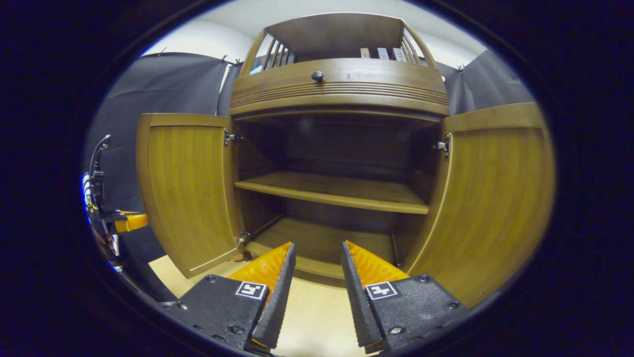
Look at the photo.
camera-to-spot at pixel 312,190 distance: 41.1cm.
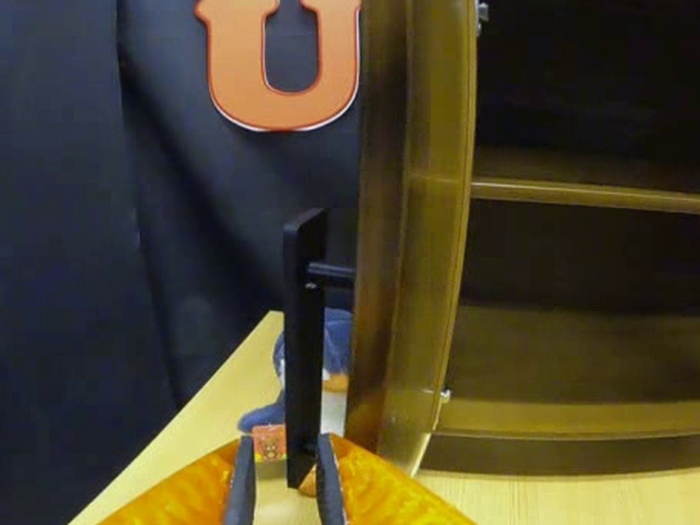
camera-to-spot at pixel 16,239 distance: 60.3cm.
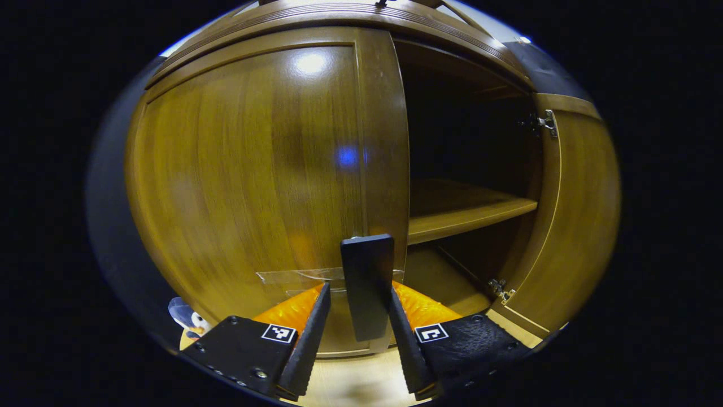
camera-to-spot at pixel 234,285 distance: 11.1cm.
